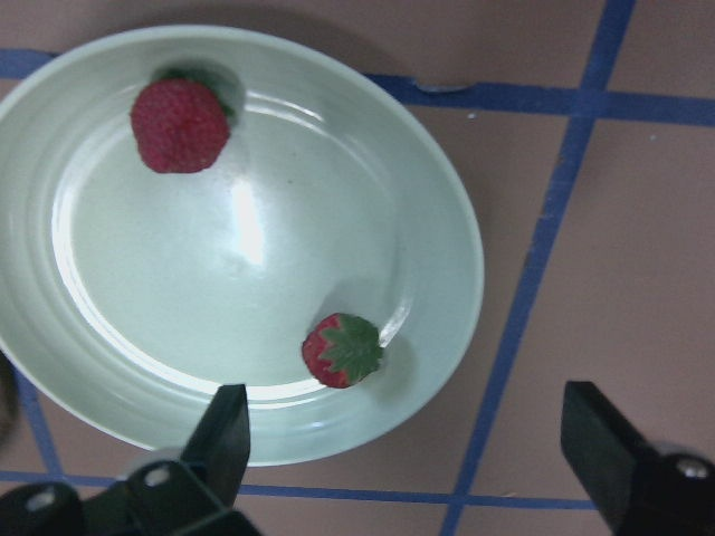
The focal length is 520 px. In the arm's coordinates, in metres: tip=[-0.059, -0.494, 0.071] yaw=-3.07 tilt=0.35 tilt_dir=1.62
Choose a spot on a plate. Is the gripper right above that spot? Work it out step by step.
Plate: at (225, 257)
Where the gripper would land: (397, 275)
Gap right in the picture ≈ -0.072 m
Gap up in the picture ≈ 0.009 m
Picture right, in the arm's axes = (cos(yaw), sin(yaw)) = (cos(-3.07), sin(-3.07)) = (-0.997, -0.072)
Picture up, in the arm's axes = (-sin(yaw), cos(yaw)) = (0.072, -0.997)
Move = gap right × picture right + gap up × picture up = -0.072 × (-0.997, -0.072) + 0.009 × (0.072, -0.997) = (0.072, -0.004) m
New position = tip + move = (-0.059, -0.494) + (0.072, -0.004) = (0.013, -0.498) m
Distance to move = √(0.072² + (-0.004)²) = 0.072 m
Lined up (within 0.02 m)? 0.072 ≥ 0.02, so no
